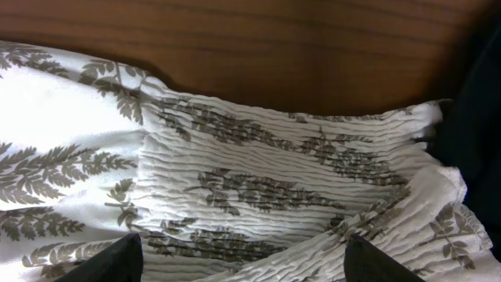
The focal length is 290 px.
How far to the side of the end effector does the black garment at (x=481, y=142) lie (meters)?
0.146 right
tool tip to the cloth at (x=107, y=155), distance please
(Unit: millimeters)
95
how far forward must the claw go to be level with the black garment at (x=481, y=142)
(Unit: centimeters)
9.0
